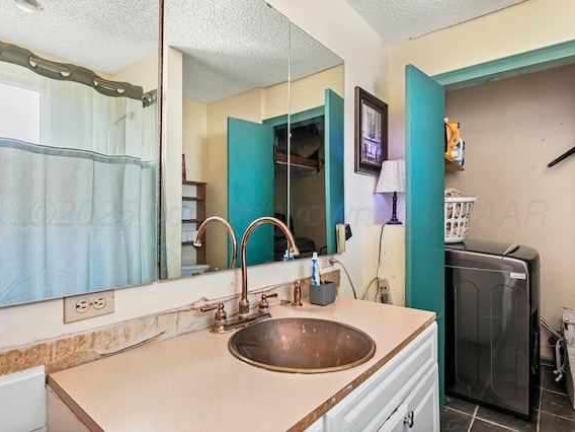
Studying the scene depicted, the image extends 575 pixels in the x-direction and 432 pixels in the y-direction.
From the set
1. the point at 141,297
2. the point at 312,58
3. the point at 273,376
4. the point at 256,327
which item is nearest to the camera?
the point at 273,376

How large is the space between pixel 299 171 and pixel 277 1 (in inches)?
29.8

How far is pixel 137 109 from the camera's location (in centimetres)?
98

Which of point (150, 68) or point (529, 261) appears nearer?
point (150, 68)

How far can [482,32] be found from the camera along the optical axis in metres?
2.01

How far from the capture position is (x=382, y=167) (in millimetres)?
2160

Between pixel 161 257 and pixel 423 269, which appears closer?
pixel 161 257

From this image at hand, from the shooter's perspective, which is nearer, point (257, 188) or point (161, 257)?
point (161, 257)

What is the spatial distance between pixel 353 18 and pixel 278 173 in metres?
1.16

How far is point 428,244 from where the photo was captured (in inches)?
74.8

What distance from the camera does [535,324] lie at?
2.00 m

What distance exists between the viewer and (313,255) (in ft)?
4.99

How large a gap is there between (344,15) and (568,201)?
7.42ft

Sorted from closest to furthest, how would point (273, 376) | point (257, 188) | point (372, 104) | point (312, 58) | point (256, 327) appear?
point (273, 376) → point (256, 327) → point (257, 188) → point (312, 58) → point (372, 104)

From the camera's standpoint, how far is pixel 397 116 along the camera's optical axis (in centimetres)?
230

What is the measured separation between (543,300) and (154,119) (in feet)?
10.4

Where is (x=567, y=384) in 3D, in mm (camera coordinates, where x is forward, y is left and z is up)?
(2205, -1871, -1127)

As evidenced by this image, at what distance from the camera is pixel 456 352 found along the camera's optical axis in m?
2.12

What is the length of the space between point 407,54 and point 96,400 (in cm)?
252

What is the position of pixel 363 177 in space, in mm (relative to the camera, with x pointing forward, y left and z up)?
(2068, -479, 238)

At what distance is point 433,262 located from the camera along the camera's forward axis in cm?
194

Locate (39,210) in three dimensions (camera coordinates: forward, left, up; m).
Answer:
(0.77, 0.58, 0.01)

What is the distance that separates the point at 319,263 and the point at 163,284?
34.1 inches
